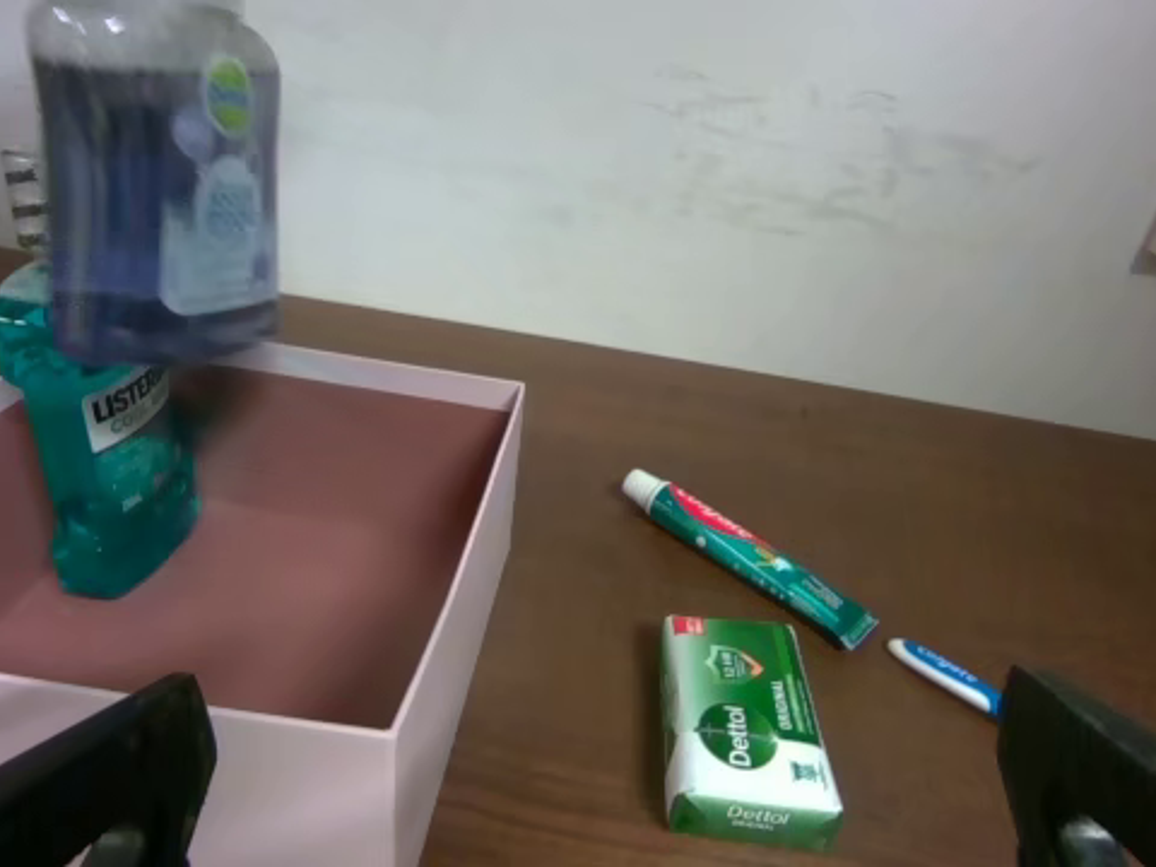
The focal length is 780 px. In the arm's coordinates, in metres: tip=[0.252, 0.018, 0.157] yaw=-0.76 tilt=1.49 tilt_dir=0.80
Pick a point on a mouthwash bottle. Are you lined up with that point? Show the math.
Mouthwash bottle: pixel (155, 71)
Going straight down, the gripper lands: below the image
Error right in the image ≈ -0.128 m
Error up in the image ≈ 0.174 m
Image right, in the arm's axes = (cos(yaw), sin(yaw)) = (cos(-0.76), sin(-0.76)) = (0.725, -0.689)
Image up, in the arm's axes = (-sin(yaw), cos(yaw)) = (0.689, 0.725)
Move = error right × image right + error up × image up = -0.128 × (0.725, -0.689) + 0.174 × (0.689, 0.725) = (0.027, 0.214) m
Target = tip + move = (0.252, 0.018) + (0.027, 0.214) = (0.279, 0.232) m
Distance to move = √(0.027² + 0.214²) = 0.216 m
Lined up (within 0.02 m)? 0.216 ≥ 0.02, so no
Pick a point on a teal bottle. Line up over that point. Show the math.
Teal bottle: pixel (119, 470)
Going straight down, the gripper lands: below the image
Error right in the image ≈ -0.168 m
Error up in the image ≈ 0.188 m
Image right, in the arm's axes = (cos(yaw), sin(yaw)) = (cos(-0.76), sin(-0.76)) = (0.725, -0.689)
Image up, in the arm's axes = (-sin(yaw), cos(yaw)) = (0.689, 0.725)
Move = error right × image right + error up × image up = -0.168 × (0.725, -0.689) + 0.188 × (0.689, 0.725) = (0.008, 0.252) m
Target = tip + move = (0.252, 0.018) + (0.008, 0.252) = (0.260, 0.270) m
Distance to move = √(0.008² + 0.252²) = 0.252 m
Lined up already (within 0.02 m)? 0.252 ≥ 0.02, so no
